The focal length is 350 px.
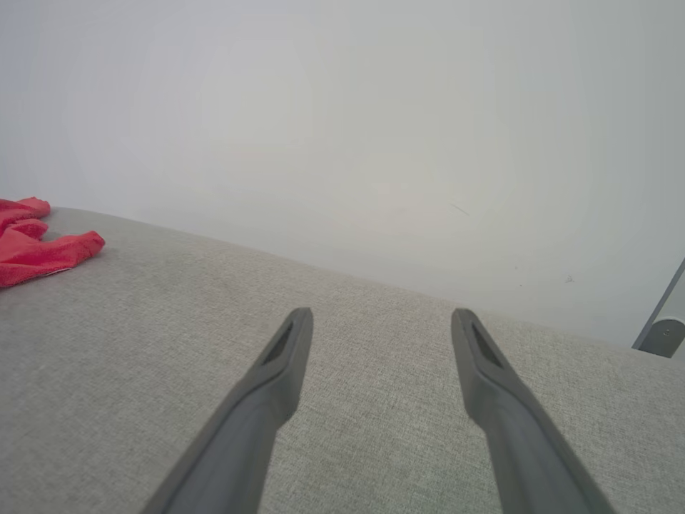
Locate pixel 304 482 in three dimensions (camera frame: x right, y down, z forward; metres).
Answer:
(-0.017, 0.103, 0.161)

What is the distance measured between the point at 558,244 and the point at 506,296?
97 mm

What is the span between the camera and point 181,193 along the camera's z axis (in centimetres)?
61.9

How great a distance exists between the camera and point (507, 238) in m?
0.406

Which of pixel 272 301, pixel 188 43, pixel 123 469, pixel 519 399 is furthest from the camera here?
pixel 188 43

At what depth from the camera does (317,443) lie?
0.177 m

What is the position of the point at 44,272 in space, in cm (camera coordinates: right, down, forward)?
(-25.1, 1.3, 31.4)

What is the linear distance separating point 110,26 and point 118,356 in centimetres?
51.2

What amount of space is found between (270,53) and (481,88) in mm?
253

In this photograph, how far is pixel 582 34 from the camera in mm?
284

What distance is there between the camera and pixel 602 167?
32.6cm

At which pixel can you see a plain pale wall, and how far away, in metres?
[349, 107], 0.418 metres

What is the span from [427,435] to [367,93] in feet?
1.170

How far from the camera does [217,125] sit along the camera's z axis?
0.520m

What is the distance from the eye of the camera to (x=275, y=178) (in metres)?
0.522

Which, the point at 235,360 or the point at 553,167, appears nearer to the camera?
the point at 235,360

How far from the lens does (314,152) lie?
1.546 feet

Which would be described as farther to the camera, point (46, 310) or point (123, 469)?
point (46, 310)
